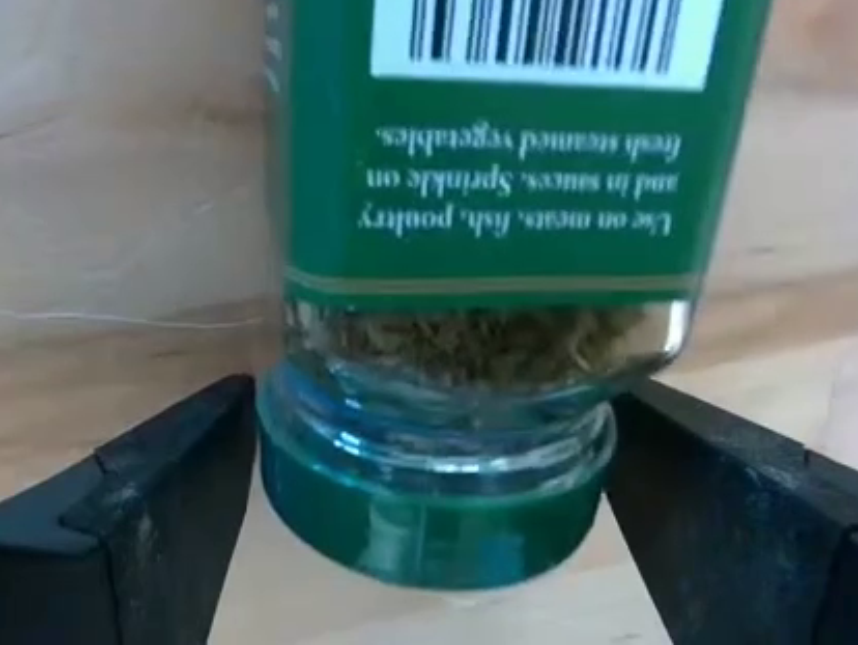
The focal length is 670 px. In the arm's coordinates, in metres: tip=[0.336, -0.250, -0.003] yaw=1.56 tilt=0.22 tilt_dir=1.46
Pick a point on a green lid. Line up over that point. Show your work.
Green lid: pixel (417, 540)
Spot straight below the gripper: (412, 394)
Error right in the image ≈ -0.010 m
Error up in the image ≈ 0.002 m
Image right, in the arm's axes = (cos(yaw), sin(yaw)) = (cos(1.56), sin(1.56)) = (0.011, 1.000)
Image up, in the arm's axes = (-sin(yaw), cos(yaw)) = (-1.000, 0.011)
Move = error right · image right + error up · image up = -0.010 · (0.011, 1.000) + 0.002 · (-1.000, 0.011) = (-0.002, -0.010) m
Target = tip + move = (0.336, -0.250) + (-0.002, -0.010) = (0.334, -0.260) m
Distance to move = √((-0.002)² + (-0.010)²) = 0.010 m
Already lined up (within 0.02 m)? 0.010 < 0.02, so yes
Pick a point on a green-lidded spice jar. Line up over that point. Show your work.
Green-lidded spice jar: pixel (515, 36)
Spot straight below the gripper: (412, 394)
Error right in the image ≈ -0.005 m, ignoring height (the point only appears right of the landing spot because of the viewpoint)
Error up in the image ≈ 0.056 m
Image right, in the arm's axes = (cos(yaw), sin(yaw)) = (cos(1.56), sin(1.56)) = (0.011, 1.000)
Image up, in the arm's axes = (-sin(yaw), cos(yaw)) = (-1.000, 0.011)
Move = error right · image right + error up · image up = -0.005 · (0.011, 1.000) + 0.056 · (-1.000, 0.011) = (-0.056, -0.004) m
Target = tip + move = (0.336, -0.250) + (-0.056, -0.004) = (0.280, -0.254) m
Distance to move = √((-0.056)² + (-0.004)²) = 0.056 m
Already lined up (within 0.02 m)? 0.056 ≥ 0.02, so no
